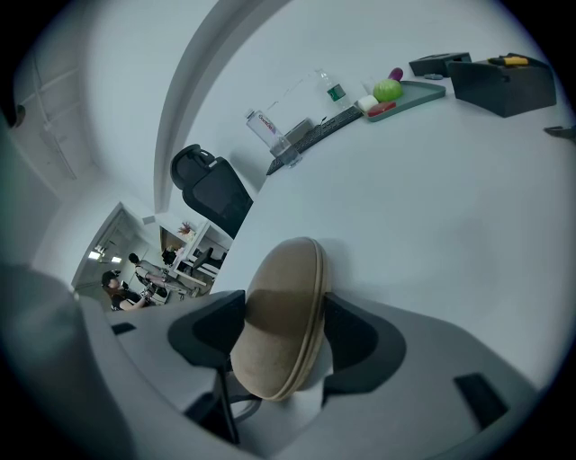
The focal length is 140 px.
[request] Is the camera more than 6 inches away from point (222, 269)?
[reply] Yes.
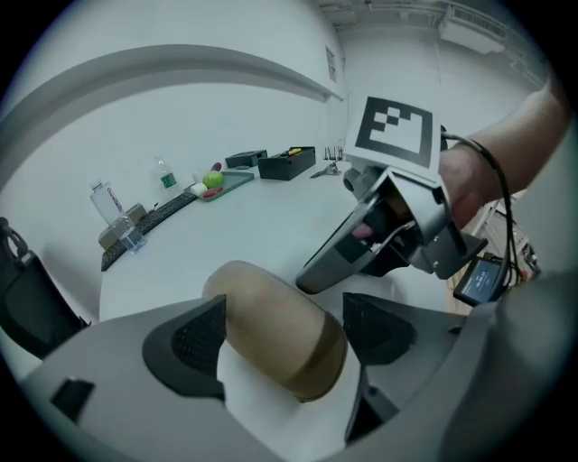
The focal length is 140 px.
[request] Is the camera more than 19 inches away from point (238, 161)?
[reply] Yes.
